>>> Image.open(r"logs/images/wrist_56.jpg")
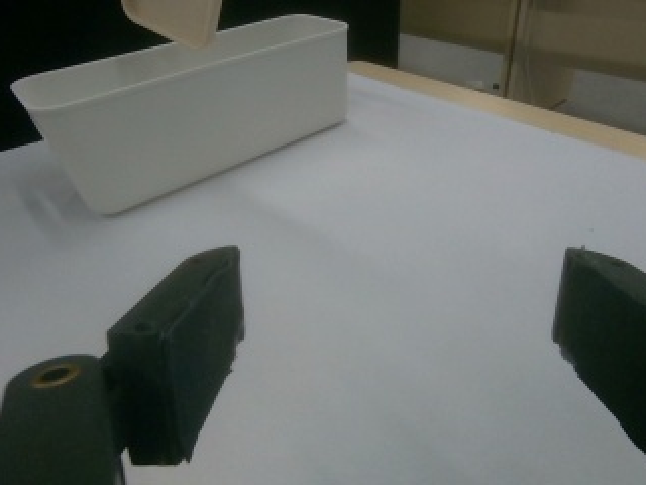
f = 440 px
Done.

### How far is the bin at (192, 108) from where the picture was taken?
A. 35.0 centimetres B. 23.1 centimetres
A. 35.0 centimetres

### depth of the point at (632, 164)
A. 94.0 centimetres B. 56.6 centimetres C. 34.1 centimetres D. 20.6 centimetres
C. 34.1 centimetres

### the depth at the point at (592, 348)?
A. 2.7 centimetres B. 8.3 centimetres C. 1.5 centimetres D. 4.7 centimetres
B. 8.3 centimetres

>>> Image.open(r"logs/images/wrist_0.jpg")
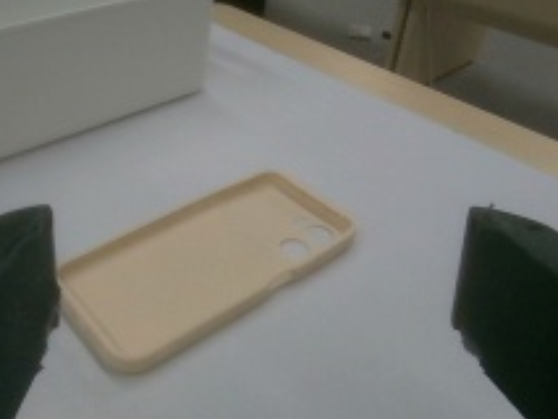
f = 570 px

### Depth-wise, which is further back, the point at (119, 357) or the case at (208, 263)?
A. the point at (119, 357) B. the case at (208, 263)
B. the case at (208, 263)

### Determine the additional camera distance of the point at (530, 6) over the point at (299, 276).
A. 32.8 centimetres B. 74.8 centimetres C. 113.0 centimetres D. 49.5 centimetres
C. 113.0 centimetres

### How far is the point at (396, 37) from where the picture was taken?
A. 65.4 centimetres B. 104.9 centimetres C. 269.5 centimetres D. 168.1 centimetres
D. 168.1 centimetres

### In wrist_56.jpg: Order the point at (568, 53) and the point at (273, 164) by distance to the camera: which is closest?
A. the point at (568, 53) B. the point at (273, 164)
B. the point at (273, 164)

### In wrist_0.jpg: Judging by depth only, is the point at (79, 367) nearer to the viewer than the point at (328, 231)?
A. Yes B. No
A. Yes

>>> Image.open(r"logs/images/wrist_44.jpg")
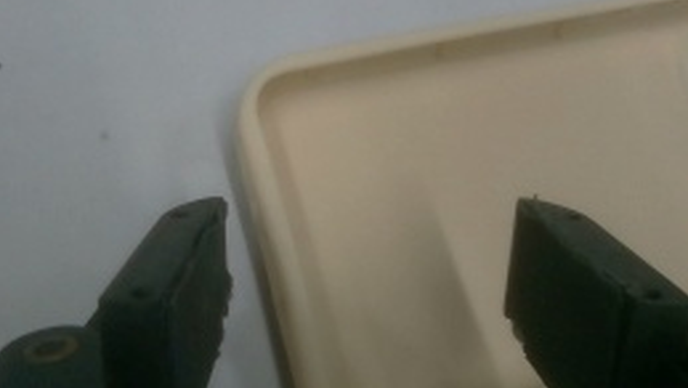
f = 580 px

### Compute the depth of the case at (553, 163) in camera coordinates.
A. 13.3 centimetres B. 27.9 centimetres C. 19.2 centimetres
A. 13.3 centimetres

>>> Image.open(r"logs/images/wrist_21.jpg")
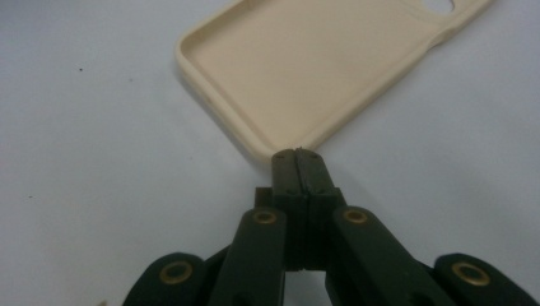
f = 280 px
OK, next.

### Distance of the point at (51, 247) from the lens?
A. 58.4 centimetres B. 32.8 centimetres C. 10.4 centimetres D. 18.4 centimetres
C. 10.4 centimetres

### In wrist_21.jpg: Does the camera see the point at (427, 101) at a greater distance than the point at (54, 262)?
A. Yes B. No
A. Yes

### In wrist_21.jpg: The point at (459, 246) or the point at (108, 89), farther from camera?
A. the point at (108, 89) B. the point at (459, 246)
A. the point at (108, 89)

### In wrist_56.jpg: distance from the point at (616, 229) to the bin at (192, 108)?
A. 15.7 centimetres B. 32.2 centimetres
B. 32.2 centimetres

